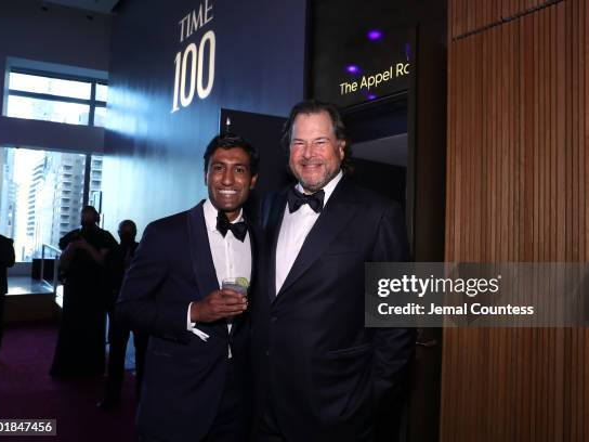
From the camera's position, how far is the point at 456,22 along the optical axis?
2.33 metres

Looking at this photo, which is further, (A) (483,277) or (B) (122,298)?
(A) (483,277)

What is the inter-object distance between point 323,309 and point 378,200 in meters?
0.42

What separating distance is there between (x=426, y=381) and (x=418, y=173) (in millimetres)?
960

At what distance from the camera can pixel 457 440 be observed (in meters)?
2.21

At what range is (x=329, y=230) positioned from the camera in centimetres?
168

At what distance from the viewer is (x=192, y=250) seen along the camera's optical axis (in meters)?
1.79

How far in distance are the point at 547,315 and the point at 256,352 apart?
1.14 m

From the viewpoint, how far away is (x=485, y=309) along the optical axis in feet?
7.04

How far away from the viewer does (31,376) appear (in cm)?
567

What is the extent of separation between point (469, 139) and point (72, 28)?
37.5 feet

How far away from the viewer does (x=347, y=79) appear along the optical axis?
333cm

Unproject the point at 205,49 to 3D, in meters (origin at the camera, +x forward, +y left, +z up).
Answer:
(5.48, 0.97, 1.87)

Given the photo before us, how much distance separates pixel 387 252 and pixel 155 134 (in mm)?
5930

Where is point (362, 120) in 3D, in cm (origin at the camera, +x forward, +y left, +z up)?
(332, -45, 66)

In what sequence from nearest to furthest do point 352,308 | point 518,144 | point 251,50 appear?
point 352,308
point 518,144
point 251,50

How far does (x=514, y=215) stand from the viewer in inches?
80.7

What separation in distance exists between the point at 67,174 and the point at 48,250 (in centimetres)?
189

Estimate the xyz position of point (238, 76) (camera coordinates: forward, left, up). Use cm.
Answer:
(463, 51, 133)

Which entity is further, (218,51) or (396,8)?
(218,51)

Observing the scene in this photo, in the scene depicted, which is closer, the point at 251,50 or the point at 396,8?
the point at 396,8

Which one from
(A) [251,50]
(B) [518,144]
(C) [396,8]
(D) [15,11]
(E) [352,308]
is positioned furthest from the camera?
(D) [15,11]

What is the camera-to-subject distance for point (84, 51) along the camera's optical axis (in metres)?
11.5
